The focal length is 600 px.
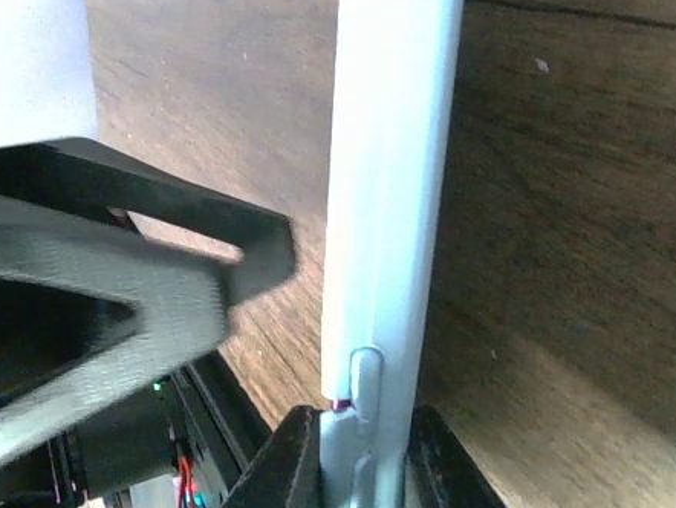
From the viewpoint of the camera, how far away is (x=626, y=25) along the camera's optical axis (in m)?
0.085

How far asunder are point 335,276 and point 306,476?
24 mm

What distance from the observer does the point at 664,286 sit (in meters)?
0.088

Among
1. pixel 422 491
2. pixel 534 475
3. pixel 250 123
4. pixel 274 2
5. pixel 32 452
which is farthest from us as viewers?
pixel 32 452

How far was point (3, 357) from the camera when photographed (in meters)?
0.132

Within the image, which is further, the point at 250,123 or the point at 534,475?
the point at 250,123

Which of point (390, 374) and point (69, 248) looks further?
point (69, 248)

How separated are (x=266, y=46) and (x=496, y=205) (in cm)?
11.2

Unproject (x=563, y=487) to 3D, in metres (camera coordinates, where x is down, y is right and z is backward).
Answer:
(0.044, 0.043, -0.114)

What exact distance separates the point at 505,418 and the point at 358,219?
8.1 centimetres

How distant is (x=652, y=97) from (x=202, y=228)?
0.104m

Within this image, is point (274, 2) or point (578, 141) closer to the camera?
point (578, 141)

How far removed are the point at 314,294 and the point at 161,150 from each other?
0.620 ft

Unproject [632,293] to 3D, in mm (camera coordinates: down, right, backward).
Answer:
(6, 46, -93)

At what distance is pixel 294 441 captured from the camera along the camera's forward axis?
7.8 cm

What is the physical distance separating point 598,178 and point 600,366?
0.106 ft

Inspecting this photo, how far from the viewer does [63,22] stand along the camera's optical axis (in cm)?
53.4

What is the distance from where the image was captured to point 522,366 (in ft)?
0.386

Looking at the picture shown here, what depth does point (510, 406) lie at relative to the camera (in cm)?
12.3

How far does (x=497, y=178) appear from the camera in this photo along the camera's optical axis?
113 mm

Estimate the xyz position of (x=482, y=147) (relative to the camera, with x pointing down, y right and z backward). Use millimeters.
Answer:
(-21, 28, -116)

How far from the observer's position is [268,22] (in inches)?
7.43

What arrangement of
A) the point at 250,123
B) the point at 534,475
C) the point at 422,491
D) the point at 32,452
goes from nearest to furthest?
the point at 422,491 → the point at 534,475 → the point at 250,123 → the point at 32,452
